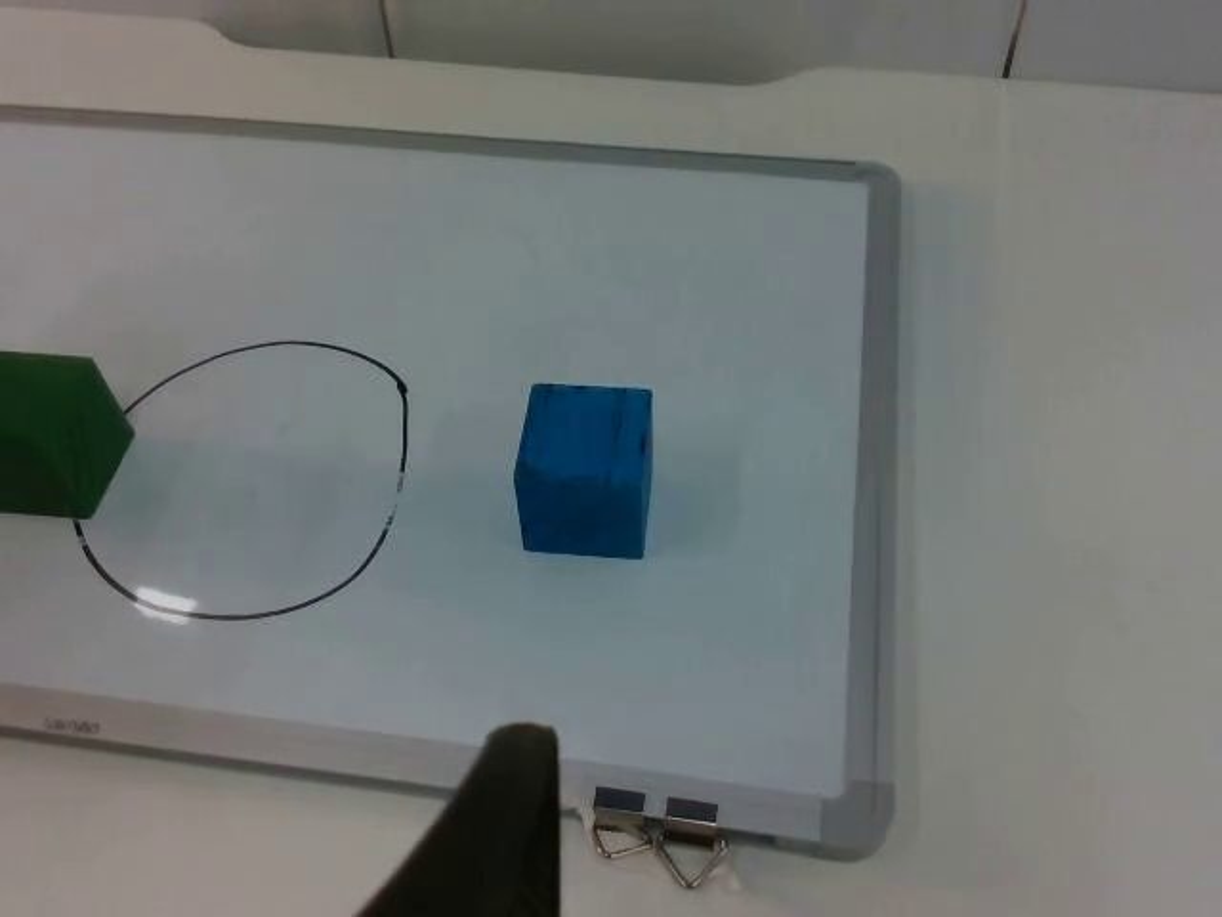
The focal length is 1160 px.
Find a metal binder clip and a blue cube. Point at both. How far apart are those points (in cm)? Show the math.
Metal binder clip: pixel (621, 807), depth: about 39.4 cm
Blue cube: pixel (583, 469), depth: about 43.0 cm
Gap across the image: about 11.6 cm
Depth gap = 43.0 - 39.4 = 3.6 cm
Straight-line distance = sqrt(gap across the image^2 + depth gap^2) = sqrt(11.6^2 + 3.6^2) = 12.1 cm
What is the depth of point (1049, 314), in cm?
56.1
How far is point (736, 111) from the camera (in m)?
0.68
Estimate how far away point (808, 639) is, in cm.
44.1
